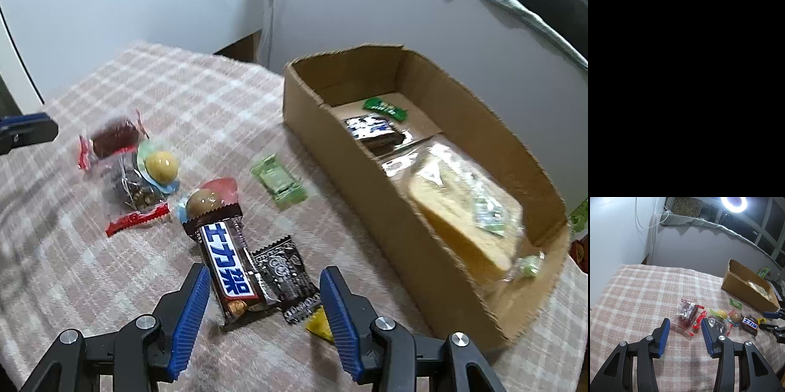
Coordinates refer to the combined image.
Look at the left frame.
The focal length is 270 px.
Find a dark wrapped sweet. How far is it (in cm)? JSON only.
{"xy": [289, 276], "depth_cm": 15.9}
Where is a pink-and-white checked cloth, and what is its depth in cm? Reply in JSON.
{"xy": [56, 276], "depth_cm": 16.2}
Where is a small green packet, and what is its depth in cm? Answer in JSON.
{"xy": [385, 107], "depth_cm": 24.5}
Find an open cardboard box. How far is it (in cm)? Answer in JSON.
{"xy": [352, 172], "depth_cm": 16.8}
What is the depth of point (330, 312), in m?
0.099
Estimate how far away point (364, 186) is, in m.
0.163
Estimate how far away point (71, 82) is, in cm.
33.6
